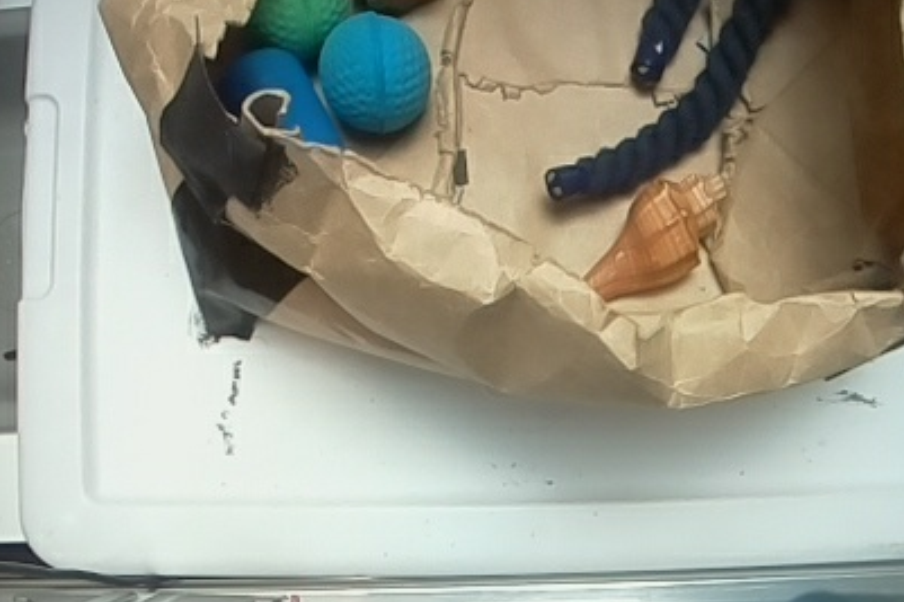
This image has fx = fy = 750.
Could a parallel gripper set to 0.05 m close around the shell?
Yep.
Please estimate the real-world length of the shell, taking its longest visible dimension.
It's 0.048 m long.
